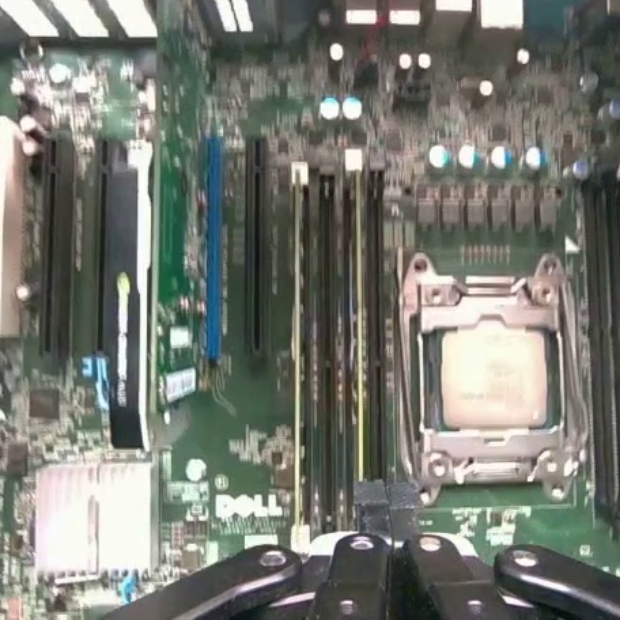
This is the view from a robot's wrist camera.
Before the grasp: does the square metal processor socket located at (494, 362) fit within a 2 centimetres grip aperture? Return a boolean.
False
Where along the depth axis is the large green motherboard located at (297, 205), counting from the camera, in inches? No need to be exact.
Approximately 8 inches
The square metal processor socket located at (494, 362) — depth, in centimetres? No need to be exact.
Approximately 22 centimetres
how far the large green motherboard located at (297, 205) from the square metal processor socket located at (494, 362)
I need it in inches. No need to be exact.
Approximately 4 inches
